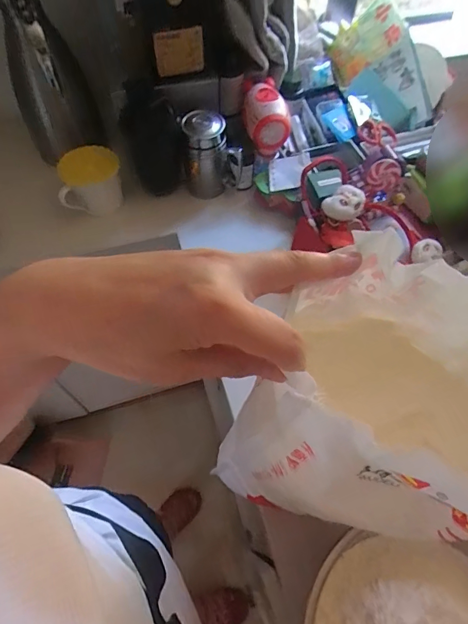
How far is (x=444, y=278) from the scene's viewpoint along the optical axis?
0.248 metres

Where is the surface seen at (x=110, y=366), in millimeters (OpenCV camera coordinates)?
(-59, 26, 184)

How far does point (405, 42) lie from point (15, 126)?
830 mm

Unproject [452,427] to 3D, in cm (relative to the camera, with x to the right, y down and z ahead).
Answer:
(20.3, 10.8, 35.9)

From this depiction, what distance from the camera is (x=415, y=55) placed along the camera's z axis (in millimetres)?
742

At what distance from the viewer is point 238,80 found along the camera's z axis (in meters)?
0.692

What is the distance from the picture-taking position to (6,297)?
19.0cm

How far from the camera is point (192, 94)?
26.69 inches

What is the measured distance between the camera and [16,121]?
32.68 inches

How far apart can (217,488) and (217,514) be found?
0.092 metres

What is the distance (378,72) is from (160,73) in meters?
0.464

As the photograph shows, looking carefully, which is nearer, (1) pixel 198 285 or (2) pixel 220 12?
(1) pixel 198 285

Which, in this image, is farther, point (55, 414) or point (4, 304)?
point (55, 414)

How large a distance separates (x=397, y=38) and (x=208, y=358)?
0.899m

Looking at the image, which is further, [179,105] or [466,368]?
[179,105]

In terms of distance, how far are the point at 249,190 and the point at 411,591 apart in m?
0.648

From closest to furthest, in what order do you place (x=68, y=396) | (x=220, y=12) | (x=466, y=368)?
(x=466, y=368) < (x=220, y=12) < (x=68, y=396)

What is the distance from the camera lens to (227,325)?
17.1cm

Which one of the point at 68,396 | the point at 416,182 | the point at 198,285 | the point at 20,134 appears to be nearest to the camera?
the point at 198,285

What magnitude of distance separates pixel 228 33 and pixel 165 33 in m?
0.126

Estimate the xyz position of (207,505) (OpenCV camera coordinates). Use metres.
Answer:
(-0.094, 0.697, 1.391)

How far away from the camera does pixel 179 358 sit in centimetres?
18.2

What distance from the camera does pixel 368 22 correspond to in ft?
2.583
